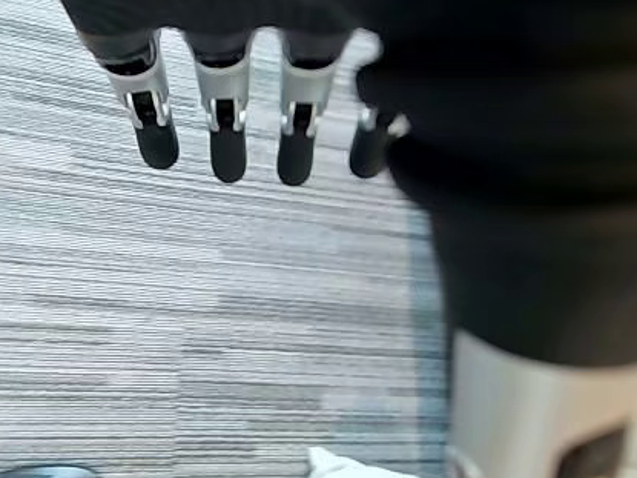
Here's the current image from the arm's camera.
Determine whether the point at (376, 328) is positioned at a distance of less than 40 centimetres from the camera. no
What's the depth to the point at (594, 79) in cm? around 5 centimetres
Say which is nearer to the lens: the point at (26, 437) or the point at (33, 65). the point at (26, 437)
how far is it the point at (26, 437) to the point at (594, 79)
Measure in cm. around 66 centimetres
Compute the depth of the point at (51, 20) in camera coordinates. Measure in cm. around 66 centimetres
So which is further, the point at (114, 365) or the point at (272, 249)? the point at (272, 249)
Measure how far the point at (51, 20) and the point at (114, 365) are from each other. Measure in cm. around 48 centimetres
